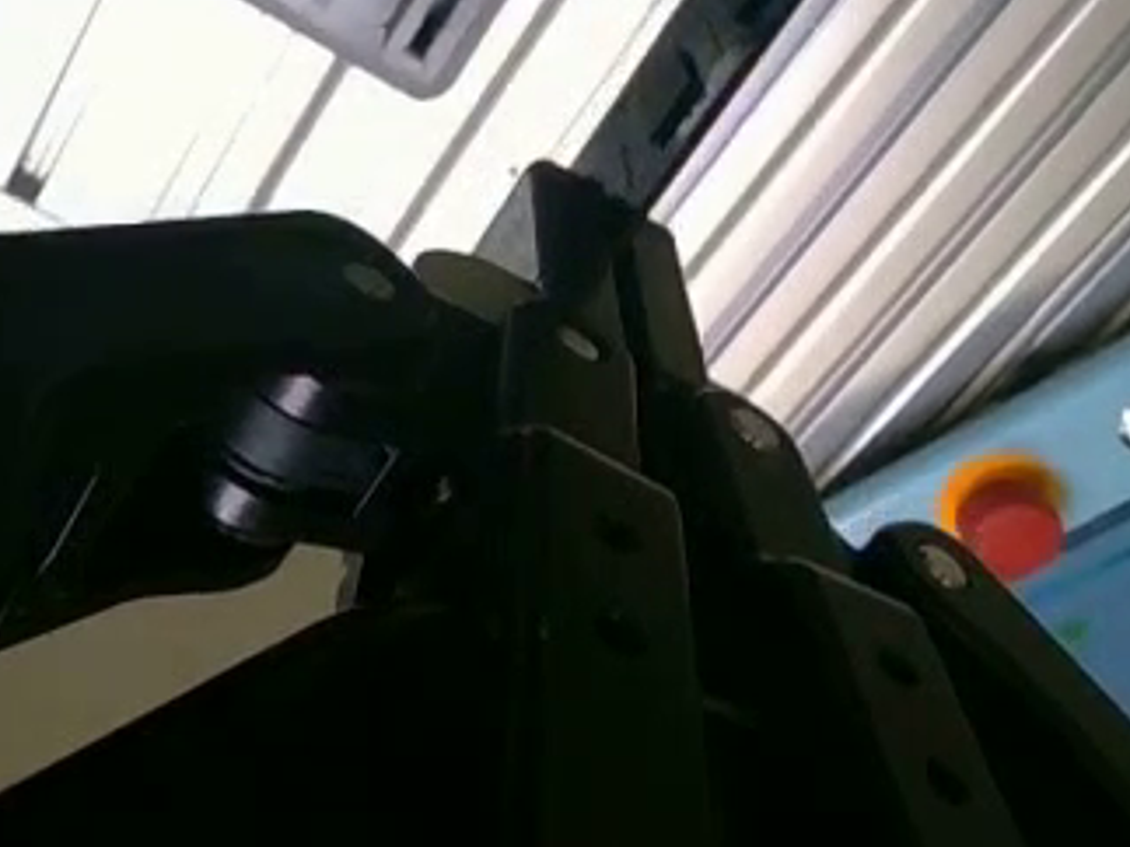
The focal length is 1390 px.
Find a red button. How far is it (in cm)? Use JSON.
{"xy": [1005, 519], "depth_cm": 39.4}
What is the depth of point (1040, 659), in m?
0.11
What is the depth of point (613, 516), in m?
0.09
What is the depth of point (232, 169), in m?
0.39
